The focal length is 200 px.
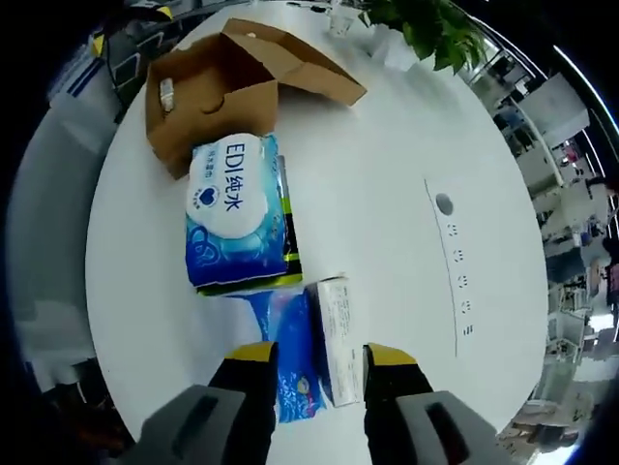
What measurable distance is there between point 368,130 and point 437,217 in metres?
0.178

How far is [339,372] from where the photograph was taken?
147 mm

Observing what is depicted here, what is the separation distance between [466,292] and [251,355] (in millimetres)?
326

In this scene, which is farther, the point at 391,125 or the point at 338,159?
the point at 391,125

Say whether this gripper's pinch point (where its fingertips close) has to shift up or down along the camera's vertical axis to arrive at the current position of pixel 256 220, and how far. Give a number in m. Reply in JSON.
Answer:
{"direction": "up", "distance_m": 0.078}

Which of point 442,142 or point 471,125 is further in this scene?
point 471,125

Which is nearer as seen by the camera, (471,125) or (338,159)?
(338,159)

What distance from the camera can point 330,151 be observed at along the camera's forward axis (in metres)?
0.260

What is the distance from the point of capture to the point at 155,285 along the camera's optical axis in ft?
0.593

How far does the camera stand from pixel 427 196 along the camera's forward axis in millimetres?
282

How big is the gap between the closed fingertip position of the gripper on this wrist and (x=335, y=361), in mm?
41

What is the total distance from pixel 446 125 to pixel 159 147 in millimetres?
548

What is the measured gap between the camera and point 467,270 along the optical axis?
274 millimetres

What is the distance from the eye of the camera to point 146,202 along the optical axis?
0.637ft

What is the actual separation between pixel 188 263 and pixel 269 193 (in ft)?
0.313

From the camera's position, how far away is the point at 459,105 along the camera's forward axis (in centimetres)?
41.7

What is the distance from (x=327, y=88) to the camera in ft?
0.675

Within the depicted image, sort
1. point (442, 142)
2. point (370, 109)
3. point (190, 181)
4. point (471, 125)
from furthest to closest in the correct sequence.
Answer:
point (471, 125) > point (442, 142) > point (370, 109) > point (190, 181)

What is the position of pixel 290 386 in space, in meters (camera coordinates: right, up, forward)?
(-0.024, -0.110, 0.138)

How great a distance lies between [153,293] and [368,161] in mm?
333

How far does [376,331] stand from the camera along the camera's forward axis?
8.81 inches

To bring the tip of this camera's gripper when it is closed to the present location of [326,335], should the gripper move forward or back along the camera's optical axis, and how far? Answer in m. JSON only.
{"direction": "forward", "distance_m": 0.023}

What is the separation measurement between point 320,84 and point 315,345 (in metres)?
0.288

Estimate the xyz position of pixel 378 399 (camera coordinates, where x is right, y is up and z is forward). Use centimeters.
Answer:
(2.3, -5.8, 6.1)

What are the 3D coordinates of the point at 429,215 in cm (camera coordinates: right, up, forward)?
(16.6, 5.2, 27.5)

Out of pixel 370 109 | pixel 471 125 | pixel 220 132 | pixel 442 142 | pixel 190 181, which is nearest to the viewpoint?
pixel 190 181

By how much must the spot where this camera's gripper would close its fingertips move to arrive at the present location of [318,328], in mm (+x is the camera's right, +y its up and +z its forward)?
(-12, -9, 31)
